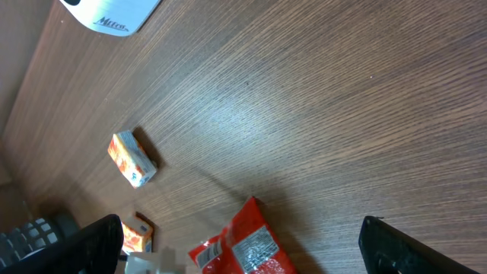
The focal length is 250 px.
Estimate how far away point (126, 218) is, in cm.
44.9
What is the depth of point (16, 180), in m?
0.727
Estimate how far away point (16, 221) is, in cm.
72.5
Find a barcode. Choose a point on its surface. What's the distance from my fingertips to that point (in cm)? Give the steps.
Where the fingertips would meet: at (240, 227), depth ≈ 9.5 cm
Barcode: at (256, 250), depth ≈ 26.0 cm
Ahead = object depth - fingertip depth = 26.0 - 9.5 = 16.5 cm
Right of the fingertips ≈ 1.6 cm
Down from the fingertips ≈ 8.5 cm
Straight-line distance = √(ahead² + right² + down²) = √(16.5² + 1.6² + 8.5²) = 18.6 cm
